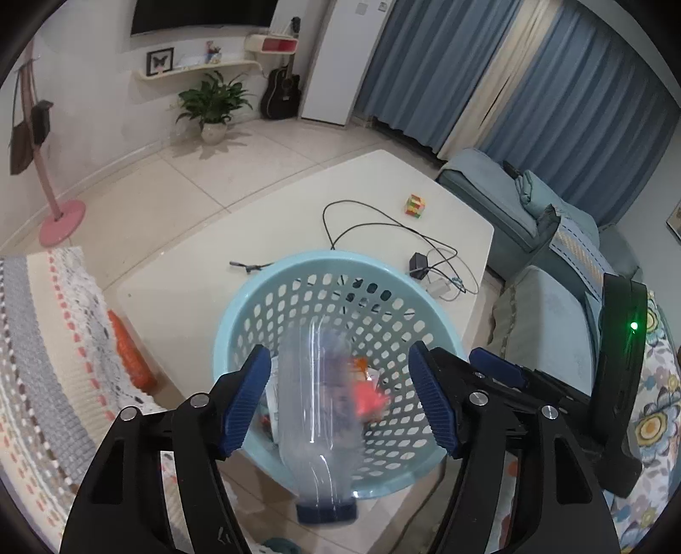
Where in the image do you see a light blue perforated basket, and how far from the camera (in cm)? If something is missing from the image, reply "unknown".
(323, 258), 29cm
